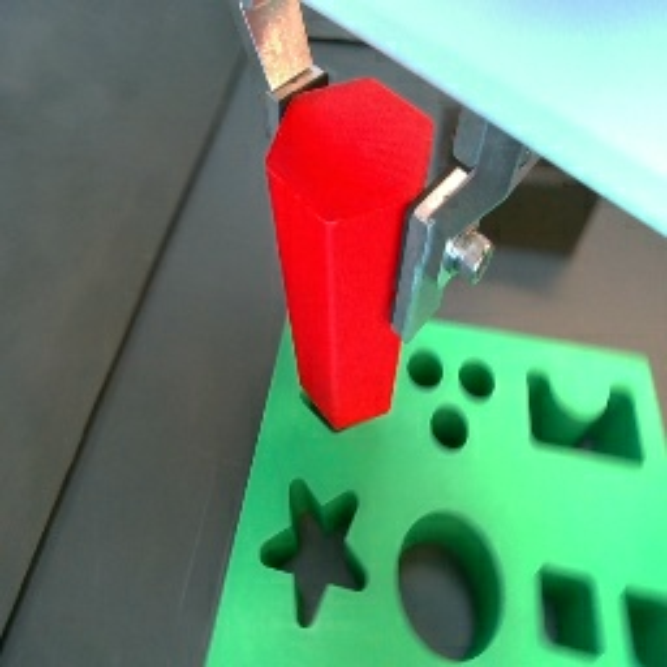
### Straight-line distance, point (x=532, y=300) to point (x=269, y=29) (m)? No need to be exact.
They're about 0.28 m apart.

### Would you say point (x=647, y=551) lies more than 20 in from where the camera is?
nope

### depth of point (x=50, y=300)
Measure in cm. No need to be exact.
Point (x=50, y=300) sits about 29 cm away.

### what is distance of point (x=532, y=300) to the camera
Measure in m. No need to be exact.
0.33 m, roughly.

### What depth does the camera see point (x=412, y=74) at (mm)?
Its depth is about 478 mm.

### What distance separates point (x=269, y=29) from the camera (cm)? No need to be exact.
About 12 cm.

